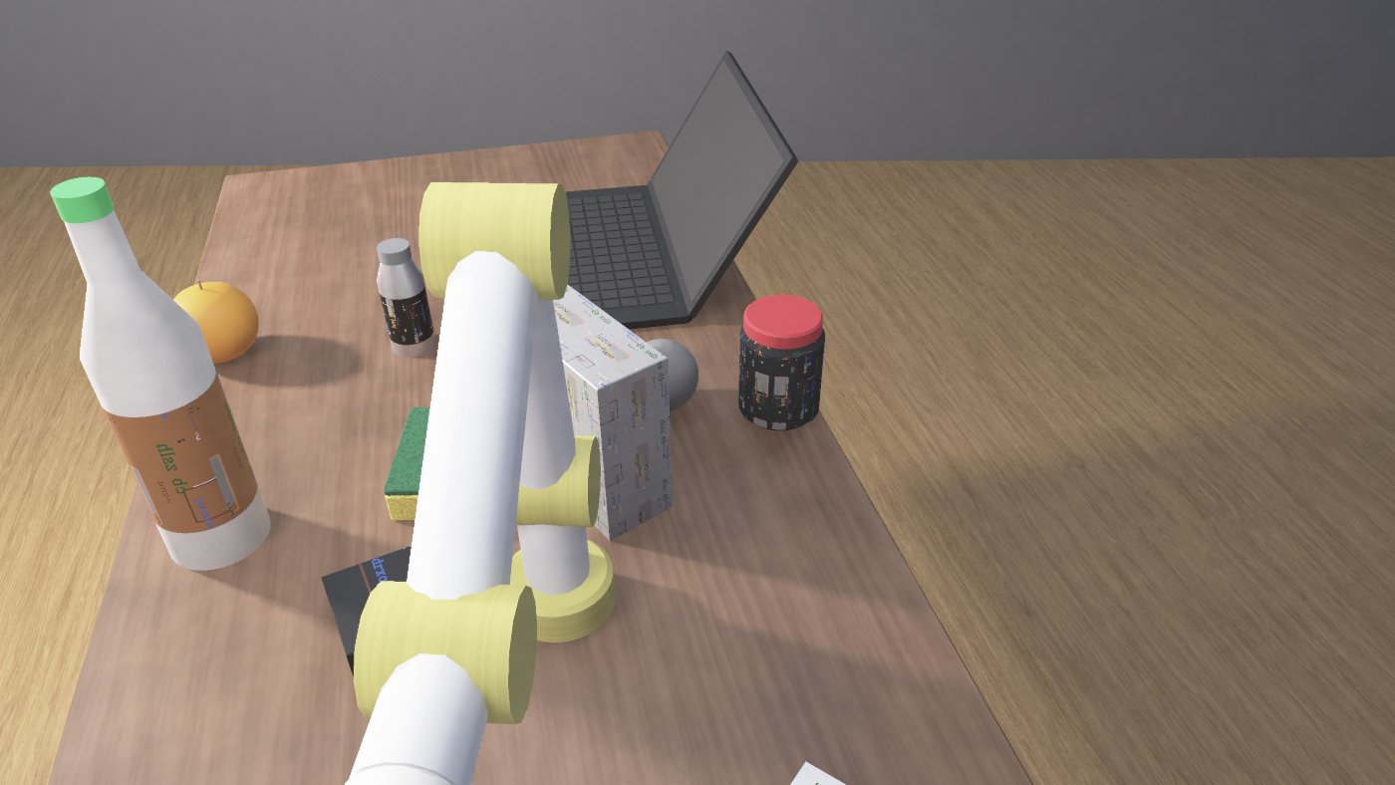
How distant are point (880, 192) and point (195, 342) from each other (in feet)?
9.33

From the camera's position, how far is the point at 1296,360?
8.253 ft

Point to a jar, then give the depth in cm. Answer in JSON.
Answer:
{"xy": [781, 362], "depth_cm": 84.6}

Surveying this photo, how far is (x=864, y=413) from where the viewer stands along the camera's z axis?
7.717 ft

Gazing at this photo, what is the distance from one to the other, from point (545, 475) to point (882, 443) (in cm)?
171.7

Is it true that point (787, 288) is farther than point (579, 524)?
Yes

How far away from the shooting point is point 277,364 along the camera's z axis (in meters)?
0.99

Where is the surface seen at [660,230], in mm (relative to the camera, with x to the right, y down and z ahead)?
(-44, -191, 1180)

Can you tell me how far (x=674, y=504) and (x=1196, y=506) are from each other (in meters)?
1.67

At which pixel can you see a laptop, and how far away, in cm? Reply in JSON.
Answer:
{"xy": [682, 210], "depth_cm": 114.5}

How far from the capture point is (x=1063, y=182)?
10.971 feet

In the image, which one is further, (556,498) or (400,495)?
(400,495)

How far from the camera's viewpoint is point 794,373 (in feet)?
2.80

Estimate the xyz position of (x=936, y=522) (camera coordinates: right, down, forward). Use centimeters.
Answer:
(49.2, 26.8, 206.1)

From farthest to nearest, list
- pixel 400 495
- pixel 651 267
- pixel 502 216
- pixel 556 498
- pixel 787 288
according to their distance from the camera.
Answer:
pixel 787 288 > pixel 651 267 > pixel 400 495 > pixel 556 498 > pixel 502 216

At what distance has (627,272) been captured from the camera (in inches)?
43.32

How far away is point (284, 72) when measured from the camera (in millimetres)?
3302

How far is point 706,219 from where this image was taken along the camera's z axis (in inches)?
42.28
